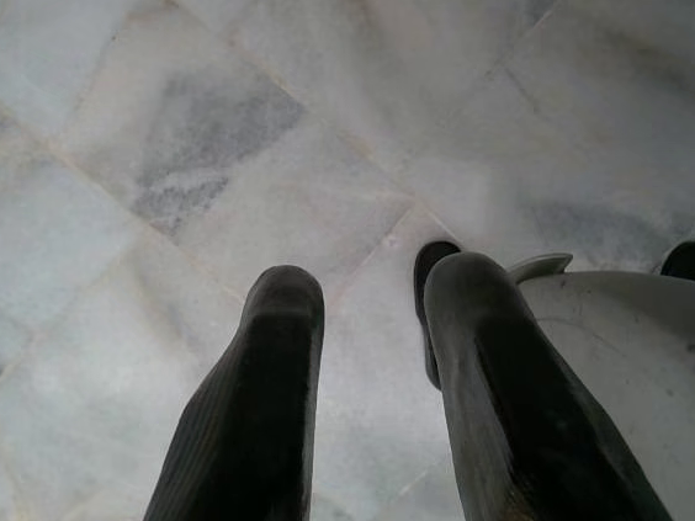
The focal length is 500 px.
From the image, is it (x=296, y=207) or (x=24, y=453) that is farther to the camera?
(x=24, y=453)

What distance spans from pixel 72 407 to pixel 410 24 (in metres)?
0.69

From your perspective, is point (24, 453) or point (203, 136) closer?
point (203, 136)

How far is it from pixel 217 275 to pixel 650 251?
557mm

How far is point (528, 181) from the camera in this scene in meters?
0.63

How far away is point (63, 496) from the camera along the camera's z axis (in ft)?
2.36

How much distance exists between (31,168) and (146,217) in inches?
6.71

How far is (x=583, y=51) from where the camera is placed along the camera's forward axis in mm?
614

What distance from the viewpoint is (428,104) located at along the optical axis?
0.63 metres

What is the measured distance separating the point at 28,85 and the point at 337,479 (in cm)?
67.1

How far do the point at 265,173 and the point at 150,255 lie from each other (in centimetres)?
19.2

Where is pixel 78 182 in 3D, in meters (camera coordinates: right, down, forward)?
(-0.361, -0.104, 0.663)

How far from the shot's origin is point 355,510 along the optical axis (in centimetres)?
69.2

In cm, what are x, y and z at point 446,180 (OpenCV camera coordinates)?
(12.4, -10.1, 63.5)

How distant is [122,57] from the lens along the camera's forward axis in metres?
0.64

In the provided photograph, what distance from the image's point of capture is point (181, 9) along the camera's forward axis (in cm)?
63.1

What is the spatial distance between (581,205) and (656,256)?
116mm

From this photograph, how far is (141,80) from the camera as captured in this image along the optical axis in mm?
643

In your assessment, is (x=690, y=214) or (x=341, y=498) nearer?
(x=690, y=214)

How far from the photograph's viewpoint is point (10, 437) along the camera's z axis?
2.341 feet

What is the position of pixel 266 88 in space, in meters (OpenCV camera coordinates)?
(-0.103, -0.219, 0.635)
